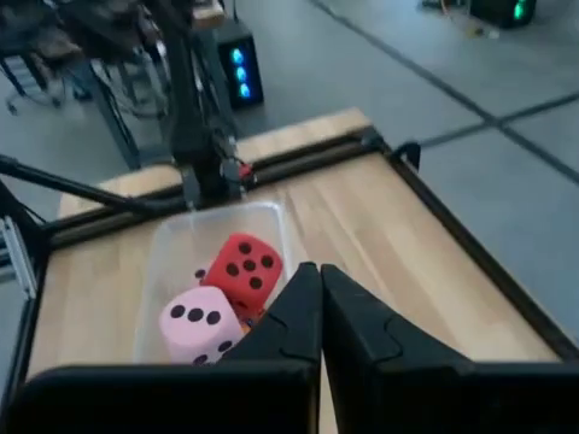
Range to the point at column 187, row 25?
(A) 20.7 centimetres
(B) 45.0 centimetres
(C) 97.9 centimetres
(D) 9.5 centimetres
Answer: (B) 45.0 centimetres
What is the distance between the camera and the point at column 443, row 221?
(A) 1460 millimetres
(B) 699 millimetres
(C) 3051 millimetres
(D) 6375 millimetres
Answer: (B) 699 millimetres
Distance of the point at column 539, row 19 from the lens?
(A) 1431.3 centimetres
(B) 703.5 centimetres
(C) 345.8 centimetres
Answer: (C) 345.8 centimetres
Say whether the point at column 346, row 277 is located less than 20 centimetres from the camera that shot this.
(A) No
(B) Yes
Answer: (B) Yes
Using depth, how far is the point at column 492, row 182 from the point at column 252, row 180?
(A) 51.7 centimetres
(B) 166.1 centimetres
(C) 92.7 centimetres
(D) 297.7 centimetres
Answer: (B) 166.1 centimetres
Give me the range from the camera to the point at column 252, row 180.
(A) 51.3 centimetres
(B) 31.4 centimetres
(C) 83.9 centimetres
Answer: (C) 83.9 centimetres
